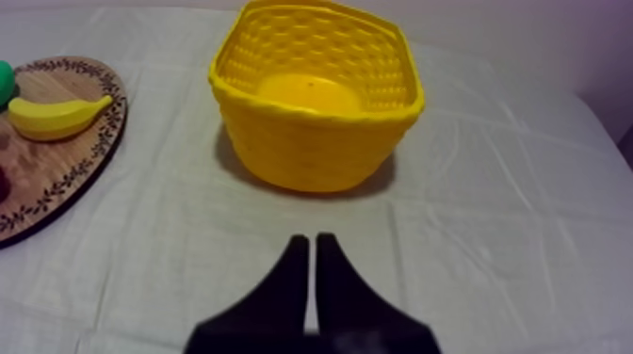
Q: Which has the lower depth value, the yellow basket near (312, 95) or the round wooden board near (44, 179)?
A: the round wooden board
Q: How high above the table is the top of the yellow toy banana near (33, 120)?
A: approx. 36 mm
